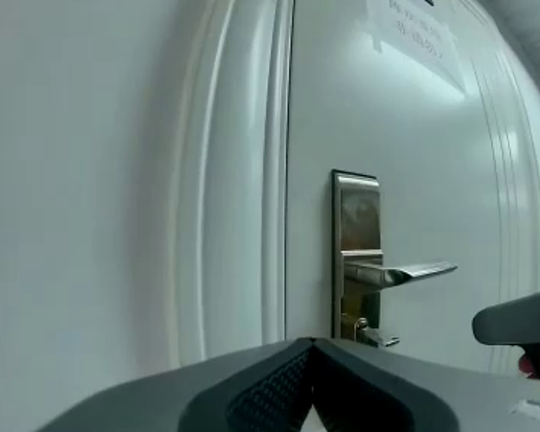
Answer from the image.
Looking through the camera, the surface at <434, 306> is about 300 mm away.
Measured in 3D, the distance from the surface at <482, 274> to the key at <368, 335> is 345 mm.
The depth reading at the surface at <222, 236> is 212 mm.
